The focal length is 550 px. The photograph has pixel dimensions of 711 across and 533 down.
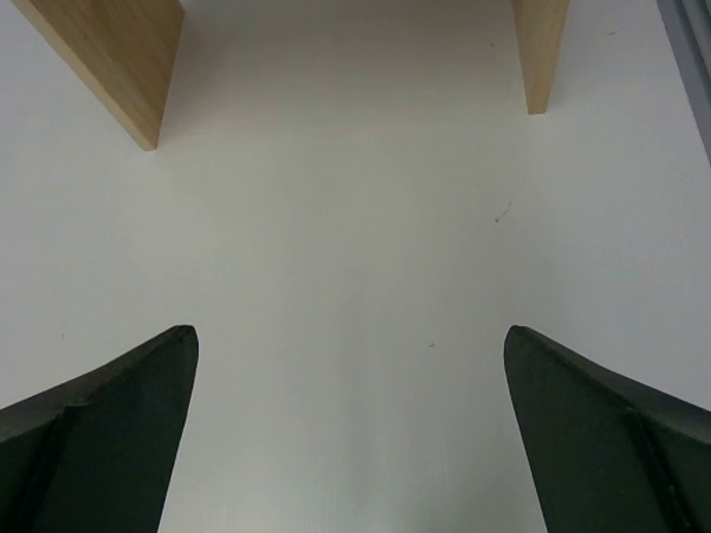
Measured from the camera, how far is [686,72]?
0.49 meters

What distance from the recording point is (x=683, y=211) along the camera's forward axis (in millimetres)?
440

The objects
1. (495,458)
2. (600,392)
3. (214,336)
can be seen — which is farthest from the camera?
(214,336)

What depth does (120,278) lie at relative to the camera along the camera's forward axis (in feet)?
1.65

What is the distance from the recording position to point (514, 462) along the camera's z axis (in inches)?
15.22

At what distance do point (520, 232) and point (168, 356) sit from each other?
0.38m

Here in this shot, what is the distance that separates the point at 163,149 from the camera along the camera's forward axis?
1.818 feet

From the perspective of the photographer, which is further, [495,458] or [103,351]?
[103,351]

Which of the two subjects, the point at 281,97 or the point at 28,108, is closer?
the point at 281,97

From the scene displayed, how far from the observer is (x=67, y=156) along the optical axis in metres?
0.57

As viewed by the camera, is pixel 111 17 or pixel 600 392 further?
pixel 111 17

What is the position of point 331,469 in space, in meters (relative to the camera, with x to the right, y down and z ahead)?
(-0.018, 0.152, 0.405)

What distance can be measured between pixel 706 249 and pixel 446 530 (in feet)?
0.97

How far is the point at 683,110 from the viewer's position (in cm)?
47.6

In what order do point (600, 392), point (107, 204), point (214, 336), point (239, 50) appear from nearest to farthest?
point (600, 392) < point (214, 336) < point (107, 204) < point (239, 50)

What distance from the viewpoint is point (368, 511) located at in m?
0.39

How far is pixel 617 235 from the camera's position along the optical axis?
1.447 ft

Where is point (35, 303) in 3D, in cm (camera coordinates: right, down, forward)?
(-30.1, 3.5, 50.6)

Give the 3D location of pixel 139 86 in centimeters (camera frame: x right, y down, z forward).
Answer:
(-21.3, -17.7, 53.2)

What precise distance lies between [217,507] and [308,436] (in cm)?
8.6

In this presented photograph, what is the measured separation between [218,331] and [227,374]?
3.9 centimetres

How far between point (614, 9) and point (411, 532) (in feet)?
1.69

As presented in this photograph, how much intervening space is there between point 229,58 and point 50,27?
208 millimetres
